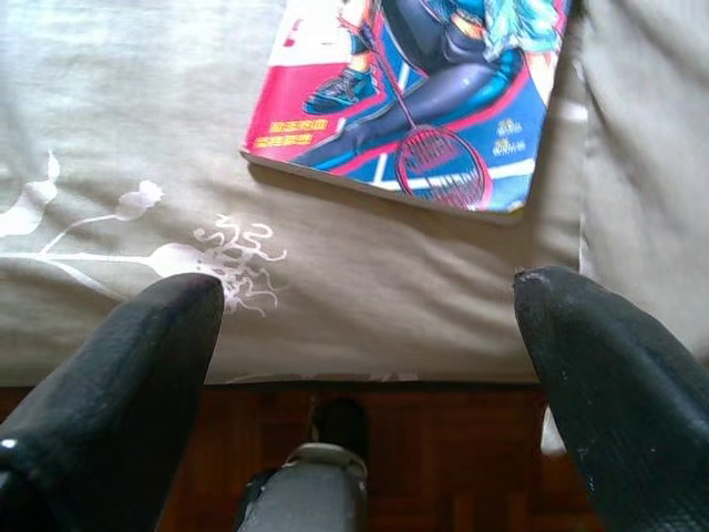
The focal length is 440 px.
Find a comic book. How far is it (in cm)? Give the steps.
Location: (407, 100)
Opposite edges: (271, 53), (545, 114)
Span in the image = sqrt((545 - 271)^2 + (114 - 53)^2) = 281 px
Real span ≈ 12.0 cm
Depth = focal length * real span / span in the image = 440 * 12.0 / 281 = 18.8 cm
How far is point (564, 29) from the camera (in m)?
0.185
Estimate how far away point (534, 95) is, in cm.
18.3
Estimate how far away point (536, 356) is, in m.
0.092
